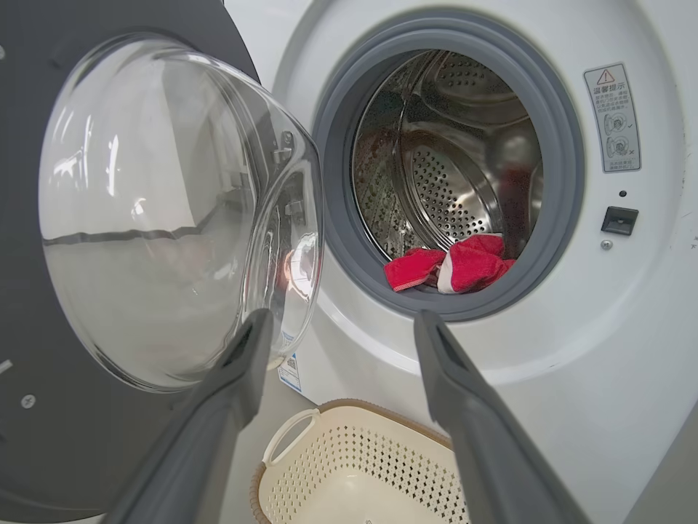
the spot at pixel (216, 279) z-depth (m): 0.266
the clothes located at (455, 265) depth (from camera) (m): 0.486
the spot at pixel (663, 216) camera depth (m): 0.279
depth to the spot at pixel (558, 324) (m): 0.360
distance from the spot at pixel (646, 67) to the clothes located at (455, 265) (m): 0.274
